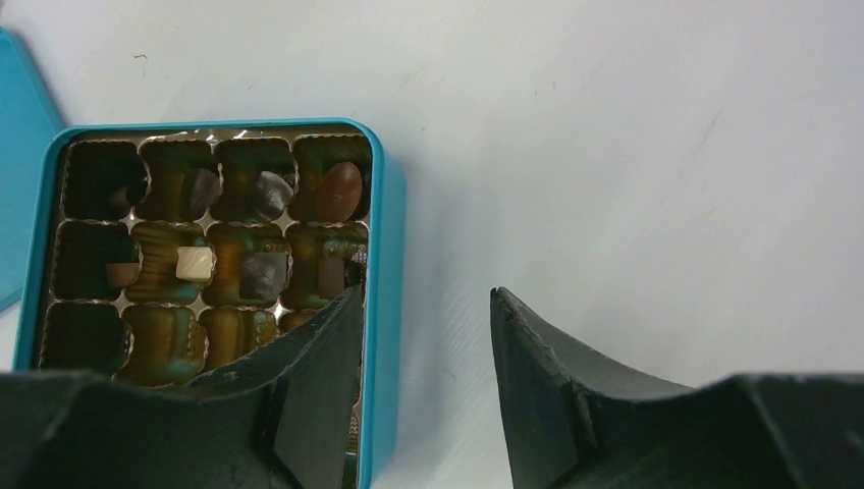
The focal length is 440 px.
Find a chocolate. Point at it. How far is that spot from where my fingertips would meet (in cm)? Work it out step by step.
Where the fingertips would meet: pixel (425, 295), depth ~ 15.0 cm
Chocolate: pixel (340, 188), depth ~ 23.0 cm
Forward = object depth - fingertip depth = 23.0 - 15.0 = 8.0 cm
Right of the fingertips ~ -4.5 cm
Down from the fingertips ~ -4.7 cm
Straight-line distance = sqrt(forward**2 + right**2 + down**2) = sqrt(8.0**2 + (-4.5)**2 + (-4.7)**2) = 10.3 cm
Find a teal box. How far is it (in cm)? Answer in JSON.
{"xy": [46, 170], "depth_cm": 22.8}
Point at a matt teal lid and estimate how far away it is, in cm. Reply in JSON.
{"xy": [31, 122], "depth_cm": 29.9}
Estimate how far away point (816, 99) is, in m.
0.235
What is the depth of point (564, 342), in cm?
9.5
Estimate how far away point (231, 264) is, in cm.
24.1
